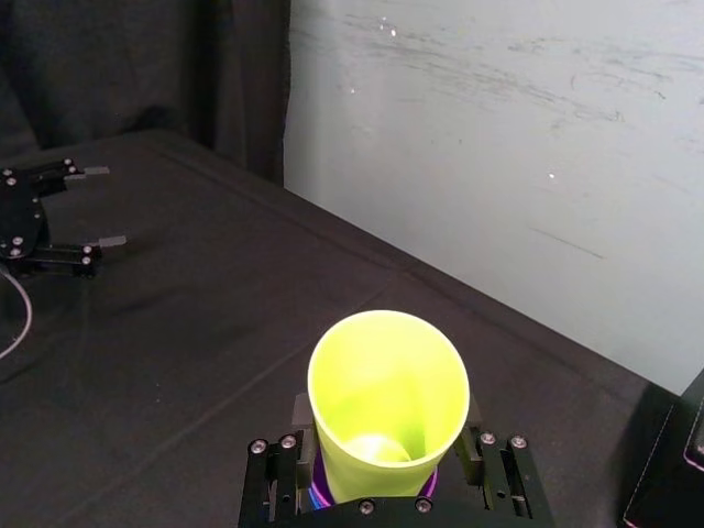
Work out which of the point at (282, 44) and the point at (403, 363) is closer to the camera. -> the point at (403, 363)
What distance separates the point at (557, 41) from the camera, in centimetres? -> 54.4 cm
Estimate the distance from the camera to the point at (21, 444). Measure in centimetres. -> 30.0 cm
Are the camera and the point at (124, 47) more than 90 cm apart? Yes or no? -> no
